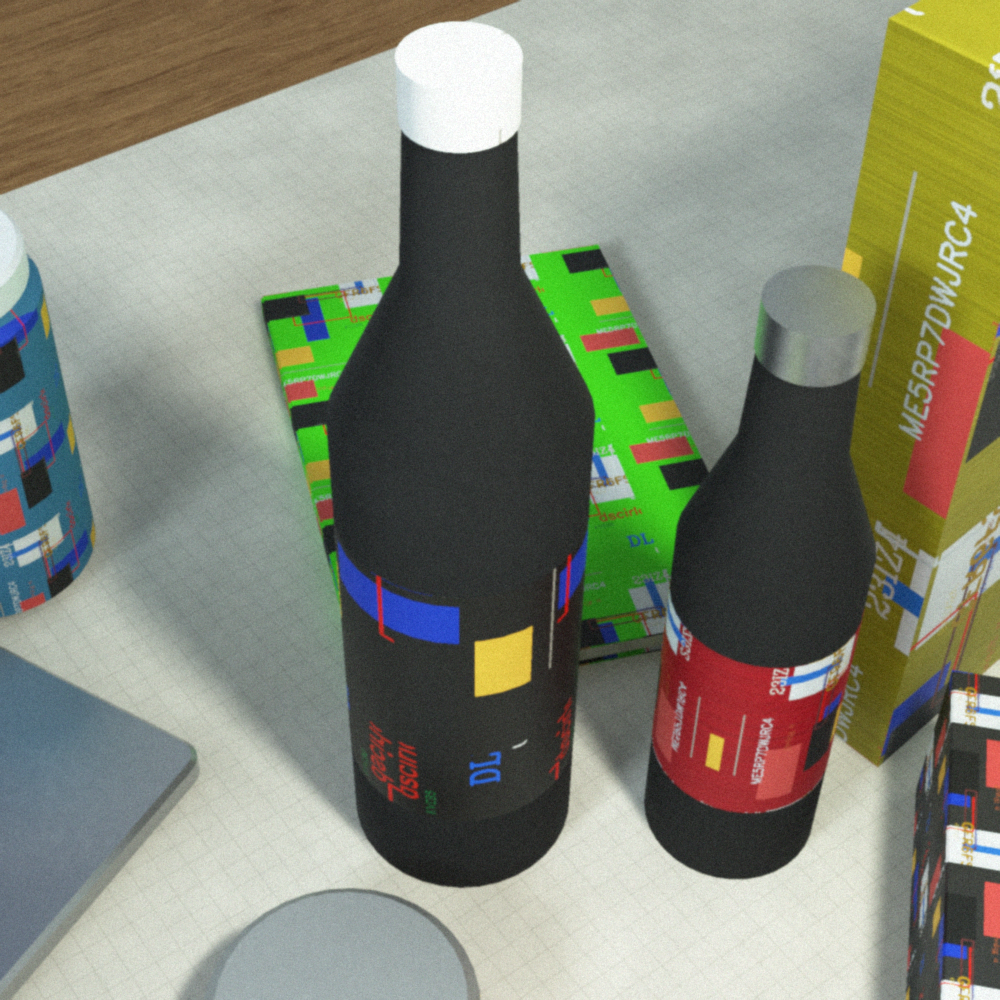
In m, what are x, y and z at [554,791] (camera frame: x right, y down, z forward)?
(0.018, 0.097, 0.601)

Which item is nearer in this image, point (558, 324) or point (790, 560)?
point (790, 560)

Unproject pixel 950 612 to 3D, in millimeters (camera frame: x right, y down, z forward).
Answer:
(153, 38, 611)

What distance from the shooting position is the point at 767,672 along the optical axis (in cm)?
53.6

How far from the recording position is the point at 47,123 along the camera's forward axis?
235.6 cm

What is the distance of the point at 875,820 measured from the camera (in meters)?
0.635

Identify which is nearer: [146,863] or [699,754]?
[699,754]

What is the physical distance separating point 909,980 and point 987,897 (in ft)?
0.208

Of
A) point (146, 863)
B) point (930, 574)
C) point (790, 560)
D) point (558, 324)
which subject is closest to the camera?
point (790, 560)

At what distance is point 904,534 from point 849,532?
0.220ft

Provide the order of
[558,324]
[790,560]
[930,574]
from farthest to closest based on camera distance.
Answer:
[558,324] → [930,574] → [790,560]

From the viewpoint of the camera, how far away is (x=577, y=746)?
65.6 cm

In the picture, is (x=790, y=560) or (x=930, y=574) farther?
(x=930, y=574)

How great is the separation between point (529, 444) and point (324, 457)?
0.276m

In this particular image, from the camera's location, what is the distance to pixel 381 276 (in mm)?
844

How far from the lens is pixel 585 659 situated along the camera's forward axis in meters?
0.683

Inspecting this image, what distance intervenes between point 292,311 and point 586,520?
321 millimetres

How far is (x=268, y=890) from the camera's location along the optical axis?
2.008 feet

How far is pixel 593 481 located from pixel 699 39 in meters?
0.363

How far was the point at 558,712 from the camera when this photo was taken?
56.9cm

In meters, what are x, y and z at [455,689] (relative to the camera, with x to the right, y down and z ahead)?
(-0.013, 0.056, 0.536)

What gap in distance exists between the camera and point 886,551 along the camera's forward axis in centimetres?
58.6

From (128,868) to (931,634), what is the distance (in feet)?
0.937
